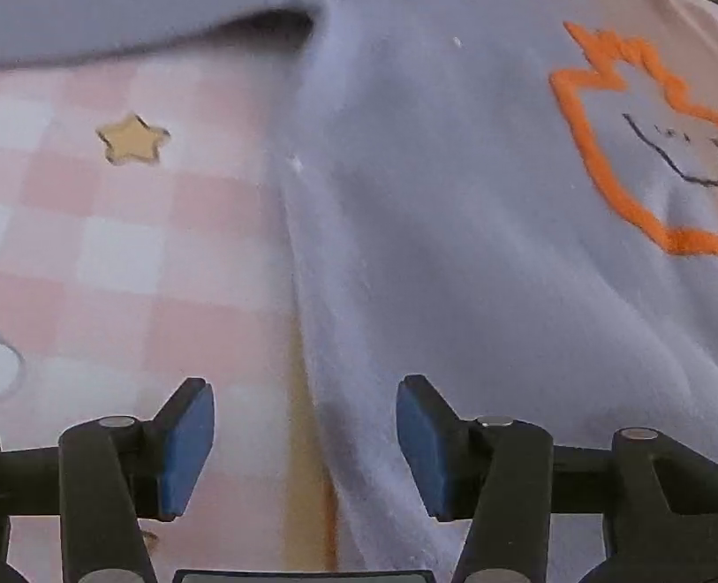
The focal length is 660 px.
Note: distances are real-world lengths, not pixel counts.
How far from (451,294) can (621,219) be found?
0.100 meters

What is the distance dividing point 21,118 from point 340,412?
0.157 metres

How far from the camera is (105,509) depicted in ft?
0.242

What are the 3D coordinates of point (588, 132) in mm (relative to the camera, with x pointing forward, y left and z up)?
(286, -107, 71)

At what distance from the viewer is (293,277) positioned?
20.8 centimetres

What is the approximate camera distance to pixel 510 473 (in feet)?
0.287

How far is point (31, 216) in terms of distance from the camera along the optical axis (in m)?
0.193

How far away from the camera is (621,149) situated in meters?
0.286

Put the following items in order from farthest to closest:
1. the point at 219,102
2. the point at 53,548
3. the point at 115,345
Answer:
the point at 219,102
the point at 115,345
the point at 53,548

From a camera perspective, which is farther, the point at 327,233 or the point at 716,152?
the point at 716,152

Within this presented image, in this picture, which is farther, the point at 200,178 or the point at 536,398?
the point at 200,178

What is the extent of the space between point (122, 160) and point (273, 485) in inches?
4.86

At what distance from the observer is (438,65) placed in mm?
283

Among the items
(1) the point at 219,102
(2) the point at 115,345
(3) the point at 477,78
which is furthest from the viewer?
(3) the point at 477,78

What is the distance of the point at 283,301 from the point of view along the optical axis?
0.202 metres

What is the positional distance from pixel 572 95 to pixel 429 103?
0.286 ft

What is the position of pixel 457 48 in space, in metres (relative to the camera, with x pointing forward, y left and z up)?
(0.298, -0.049, 0.115)

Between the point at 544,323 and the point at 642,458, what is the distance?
0.117 metres

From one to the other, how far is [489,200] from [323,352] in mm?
90

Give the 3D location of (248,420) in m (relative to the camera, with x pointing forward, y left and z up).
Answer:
(0.177, 0.030, -0.035)

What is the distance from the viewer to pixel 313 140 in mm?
233

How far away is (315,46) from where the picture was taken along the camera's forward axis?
0.858 feet

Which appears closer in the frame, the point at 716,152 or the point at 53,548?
the point at 53,548
